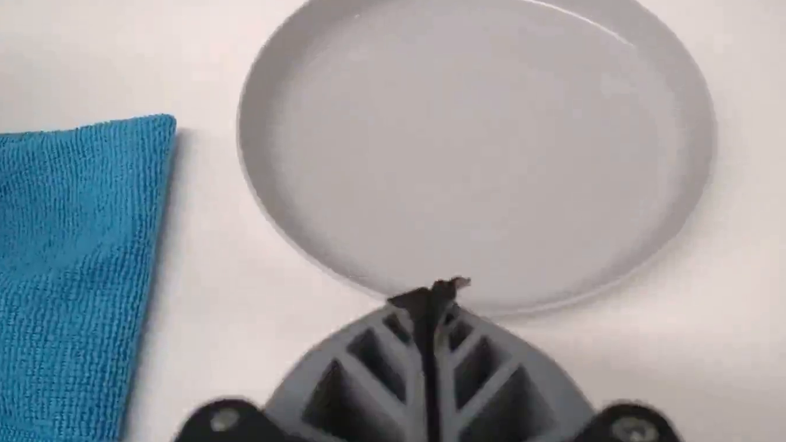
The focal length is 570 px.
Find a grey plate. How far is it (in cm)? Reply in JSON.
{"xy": [488, 118], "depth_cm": 24.0}
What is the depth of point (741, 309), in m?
0.185
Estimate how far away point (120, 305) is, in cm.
17.6
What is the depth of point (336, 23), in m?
0.276
